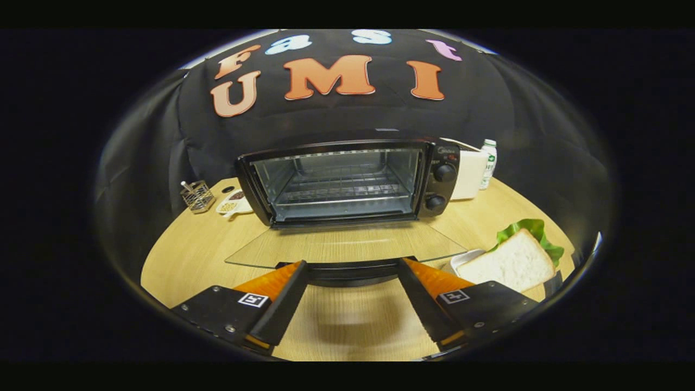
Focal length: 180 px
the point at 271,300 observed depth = 7.7 centimeters.
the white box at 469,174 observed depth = 32.9 centimeters.
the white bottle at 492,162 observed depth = 37.5 centimeters.
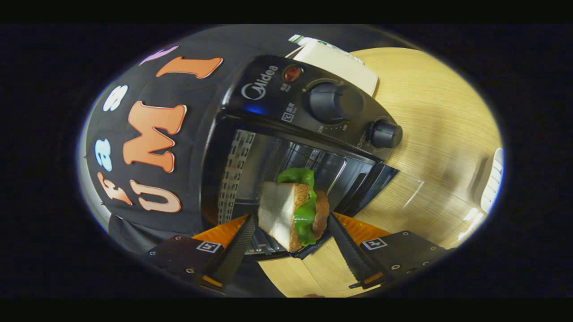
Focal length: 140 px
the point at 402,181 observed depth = 12.4 centimeters.
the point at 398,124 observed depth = 13.9 centimeters.
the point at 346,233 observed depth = 9.7 centimeters.
